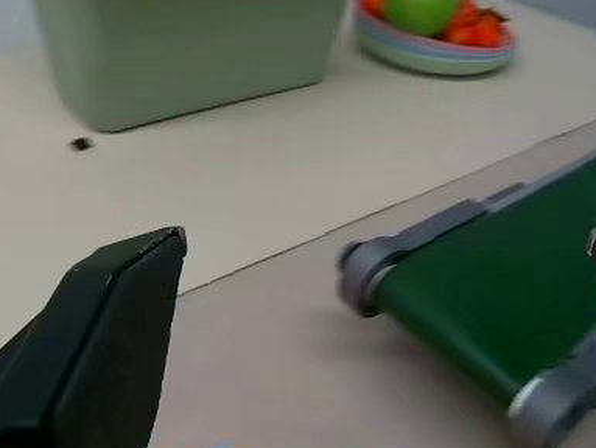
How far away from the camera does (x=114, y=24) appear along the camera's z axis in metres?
0.414

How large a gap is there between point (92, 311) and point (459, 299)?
205 millimetres

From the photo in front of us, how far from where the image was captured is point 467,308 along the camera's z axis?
0.249 metres

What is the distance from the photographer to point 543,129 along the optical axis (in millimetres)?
526

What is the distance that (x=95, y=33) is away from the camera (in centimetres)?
41.1

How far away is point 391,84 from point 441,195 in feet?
0.641

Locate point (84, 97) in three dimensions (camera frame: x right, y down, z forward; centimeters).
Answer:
(-15.1, -9.0, 44.3)

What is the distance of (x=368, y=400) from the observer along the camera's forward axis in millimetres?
285

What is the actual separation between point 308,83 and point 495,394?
40.3cm

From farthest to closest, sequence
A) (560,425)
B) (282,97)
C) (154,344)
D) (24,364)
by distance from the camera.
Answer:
1. (282,97)
2. (560,425)
3. (154,344)
4. (24,364)

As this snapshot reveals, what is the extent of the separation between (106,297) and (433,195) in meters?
0.379

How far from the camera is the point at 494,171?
0.461m

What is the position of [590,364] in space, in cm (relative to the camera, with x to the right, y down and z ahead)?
(10.8, 5.2, 22.1)

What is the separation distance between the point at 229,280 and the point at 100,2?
202 mm

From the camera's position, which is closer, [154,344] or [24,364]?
[24,364]

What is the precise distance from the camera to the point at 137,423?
8.0 cm

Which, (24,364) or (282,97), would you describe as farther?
(282,97)

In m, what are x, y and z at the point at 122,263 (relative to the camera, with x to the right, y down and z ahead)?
(-0.023, 0.005, 0.081)

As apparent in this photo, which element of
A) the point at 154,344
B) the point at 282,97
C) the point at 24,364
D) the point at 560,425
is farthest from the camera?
the point at 282,97

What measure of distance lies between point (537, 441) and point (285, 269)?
18.3 cm

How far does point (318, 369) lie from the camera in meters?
0.299

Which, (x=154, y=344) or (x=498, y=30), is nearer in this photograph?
(x=154, y=344)

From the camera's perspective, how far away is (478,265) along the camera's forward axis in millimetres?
273
